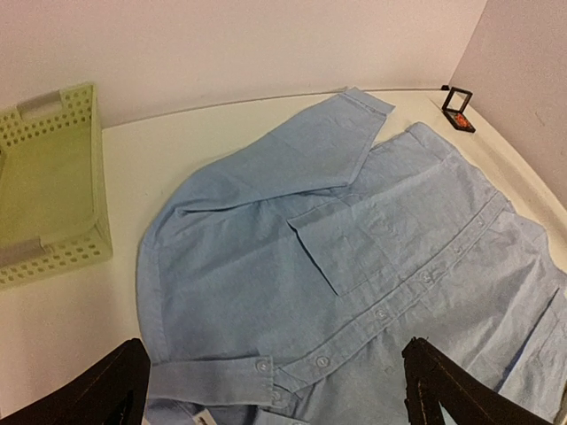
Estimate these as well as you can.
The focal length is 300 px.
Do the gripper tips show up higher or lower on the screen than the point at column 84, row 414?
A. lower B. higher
B.
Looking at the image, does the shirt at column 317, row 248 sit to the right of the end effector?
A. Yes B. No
A.
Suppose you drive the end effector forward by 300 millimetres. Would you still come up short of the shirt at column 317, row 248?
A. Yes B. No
B.
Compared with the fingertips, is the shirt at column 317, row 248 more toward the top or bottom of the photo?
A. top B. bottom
A.
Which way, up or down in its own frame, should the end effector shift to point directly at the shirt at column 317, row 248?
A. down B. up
A.
